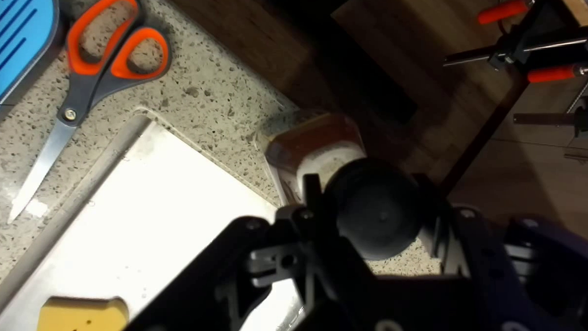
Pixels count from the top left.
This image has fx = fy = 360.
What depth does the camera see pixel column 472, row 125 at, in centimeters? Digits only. 137.0
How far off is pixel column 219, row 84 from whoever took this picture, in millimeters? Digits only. 329
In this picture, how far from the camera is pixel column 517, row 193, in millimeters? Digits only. 1034
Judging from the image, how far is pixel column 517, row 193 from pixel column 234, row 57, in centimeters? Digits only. 101.4
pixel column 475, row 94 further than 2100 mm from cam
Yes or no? No.
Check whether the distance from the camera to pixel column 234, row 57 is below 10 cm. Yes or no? No.
